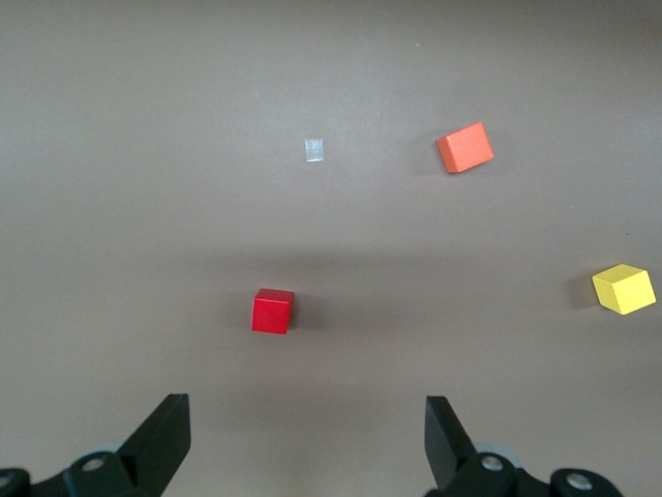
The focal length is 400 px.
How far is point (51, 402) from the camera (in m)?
0.622
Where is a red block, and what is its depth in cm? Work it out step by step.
Position in the image: (272, 304)
Edge pixels: (270, 331), (274, 290)
Apparent span = √((274 - 270)² + (331 - 290)²) = 41 px
True span ≈ 5.8 cm
Depth = focal length · true span / apparent span = 400 · 5.8 / 41 = 56.6 cm
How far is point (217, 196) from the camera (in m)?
0.565
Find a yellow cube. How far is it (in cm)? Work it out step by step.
Position in the image: (624, 289)
Edge pixels: (615, 266), (633, 311)
Apparent span = √((633 - 615)² + (311 - 266)²) = 48 px
True span ≈ 6.7 cm
Depth = focal length · true span / apparent span = 400 · 6.7 / 48 = 55.8 cm
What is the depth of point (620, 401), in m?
0.627
